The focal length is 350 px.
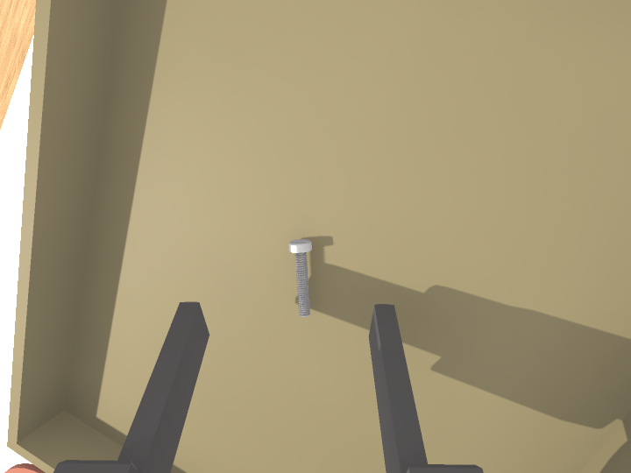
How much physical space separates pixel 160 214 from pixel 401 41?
126mm

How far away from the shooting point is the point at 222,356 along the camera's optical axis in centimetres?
17.2

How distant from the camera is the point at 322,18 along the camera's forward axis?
0.125 m

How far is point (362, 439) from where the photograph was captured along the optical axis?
159 millimetres

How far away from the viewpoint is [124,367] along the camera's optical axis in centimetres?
19.4

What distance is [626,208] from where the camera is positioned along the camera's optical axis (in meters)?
0.111

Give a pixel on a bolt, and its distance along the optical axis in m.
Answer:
(302, 273), 0.142 m

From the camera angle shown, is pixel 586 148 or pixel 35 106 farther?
pixel 35 106

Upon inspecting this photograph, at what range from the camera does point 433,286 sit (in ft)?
0.442

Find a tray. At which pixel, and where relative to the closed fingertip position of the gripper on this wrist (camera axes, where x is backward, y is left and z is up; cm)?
(393, 198), offset (0.0, -4.0, 4.5)

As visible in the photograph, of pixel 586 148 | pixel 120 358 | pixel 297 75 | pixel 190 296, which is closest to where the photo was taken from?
pixel 586 148

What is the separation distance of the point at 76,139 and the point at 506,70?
0.174 m

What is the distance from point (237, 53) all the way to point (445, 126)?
8.5 cm

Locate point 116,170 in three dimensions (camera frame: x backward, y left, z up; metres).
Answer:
(-0.166, 0.096, 0.032)

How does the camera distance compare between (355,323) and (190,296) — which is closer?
(355,323)

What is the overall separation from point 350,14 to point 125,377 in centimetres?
21.1

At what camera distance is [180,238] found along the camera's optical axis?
164 millimetres

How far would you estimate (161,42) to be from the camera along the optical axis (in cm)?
14.5

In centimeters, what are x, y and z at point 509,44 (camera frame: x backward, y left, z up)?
(-11.1, -6.2, 6.2)
